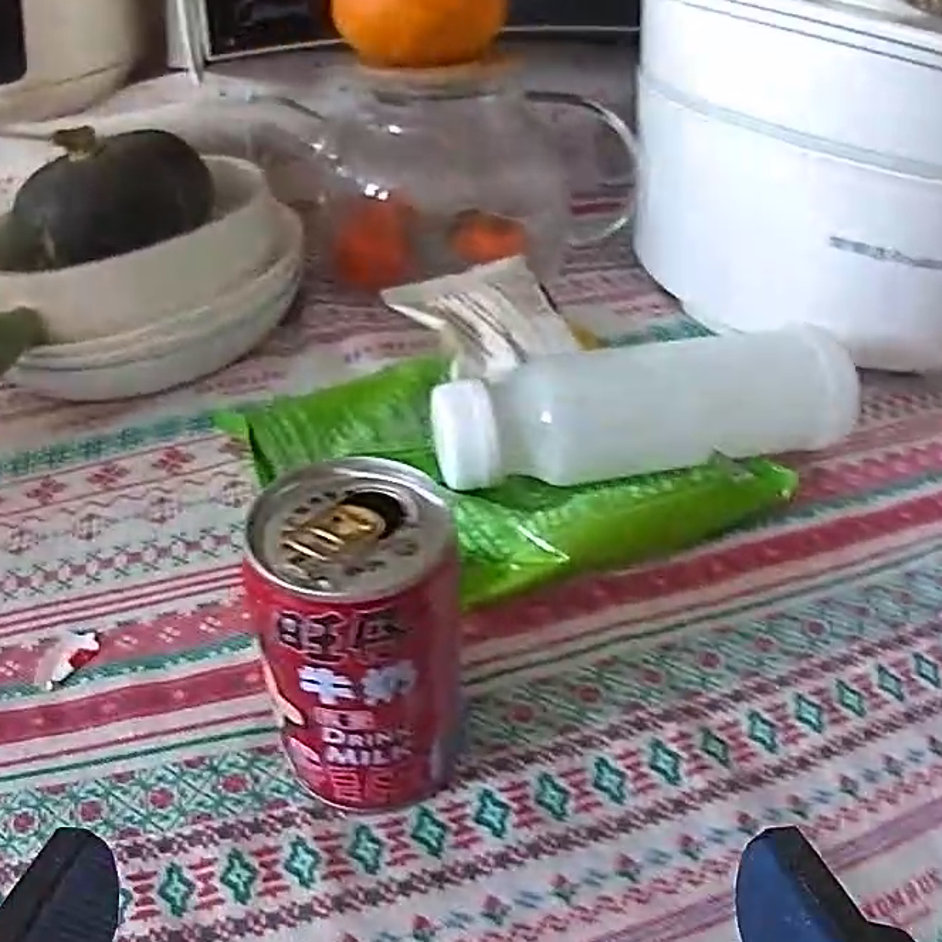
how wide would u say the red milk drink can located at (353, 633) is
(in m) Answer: about 0.045 metres
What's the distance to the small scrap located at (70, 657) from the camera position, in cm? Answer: about 26.8 centimetres
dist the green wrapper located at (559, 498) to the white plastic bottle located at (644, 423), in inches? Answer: about 1.6 inches
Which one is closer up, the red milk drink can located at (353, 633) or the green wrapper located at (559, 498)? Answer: the red milk drink can
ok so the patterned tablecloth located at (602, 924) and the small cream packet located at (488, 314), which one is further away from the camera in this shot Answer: the small cream packet
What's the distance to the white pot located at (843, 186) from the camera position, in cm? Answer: about 30.3 centimetres
